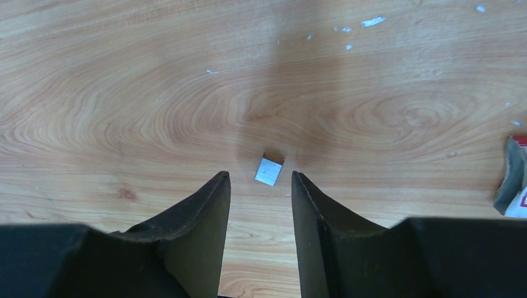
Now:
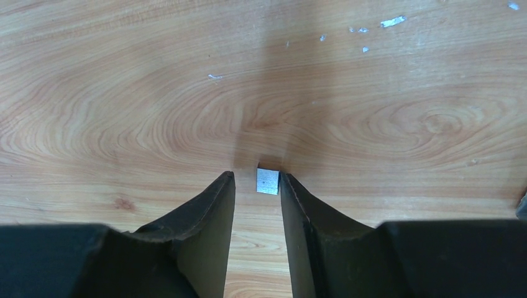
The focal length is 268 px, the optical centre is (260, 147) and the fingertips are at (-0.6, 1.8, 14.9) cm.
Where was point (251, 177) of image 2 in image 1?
[247, 168]
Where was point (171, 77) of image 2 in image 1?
[172, 72]
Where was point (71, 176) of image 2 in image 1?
[79, 166]
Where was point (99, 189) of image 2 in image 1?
[104, 179]
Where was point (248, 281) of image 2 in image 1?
[243, 271]
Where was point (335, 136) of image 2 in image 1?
[322, 129]
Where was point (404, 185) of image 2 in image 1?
[389, 176]
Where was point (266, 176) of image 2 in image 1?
[261, 167]
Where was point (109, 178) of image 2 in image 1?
[113, 168]
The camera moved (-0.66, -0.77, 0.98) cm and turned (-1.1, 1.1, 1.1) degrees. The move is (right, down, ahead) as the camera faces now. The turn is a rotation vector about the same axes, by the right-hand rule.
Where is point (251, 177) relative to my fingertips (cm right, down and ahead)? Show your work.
Same point in image 1: (247, 168)
Lens distortion: small
Corrected for the turn = (247, 168) rotated by (1.1, -1.1, -1.1) degrees = (242, 163)
Shift in y = 163 - 177 = -14 px
Pixels from centre = 163 - 147 = 16 px
Depth = (focal length * move down - pixels from centre * move ahead) / shift = (268 * (-0.77) - 16 * 0.98) / (-14) = (-206.36 - 15.68) / (-14) = -222.04 / (-14) = 15.9 cm
Right of the camera = (x - centre x) * depth / focal length = (251 - 260) * 15.9 / 268 = -0.5 cm
Down from the camera = (y - centre y) * depth / focal length = (177 - 147) * 15.9 / 268 = 1.8 cm
Offset = (right, down, depth) - fingertips = (-0.5, 1.8, 15.9) - (-0.6, 1.8, 14.9) = (0.1, 0.0, 1.0) cm
Between the fingers? maybe
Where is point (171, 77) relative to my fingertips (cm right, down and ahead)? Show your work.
Same point in image 1: (172, 72)
Lens distortion: small
Corrected for the turn = (172, 72) rotated by (1.1, -1.1, -1.1) degrees = (164, 68)
Shift in y = 68 - 77 = -9 px, too small to triangulate
Estimated depth ~ 13.4 cm
Right of the camera = (x - centre x) * depth / focal length = (171 - 260) * 13.4 / 268 = -4.5 cm
Down from the camera = (y - centre y) * depth / focal length = (77 - 147) * 13.4 / 268 = -3.5 cm
Offset = (right, down, depth) - fingertips = (-4.5, -3.5, 13.4) - (-0.6, 1.8, 14.9) = (-3.9, -5.3, -1.5) cm
Between the fingers? no
